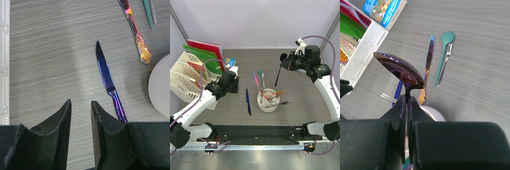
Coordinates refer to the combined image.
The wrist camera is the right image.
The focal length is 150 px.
Measured sideways from the fingers, the position of the purple spoon @ (401, 70) is 5mm to the left.
The photo places the purple spoon @ (401, 70) at a depth of 121mm.
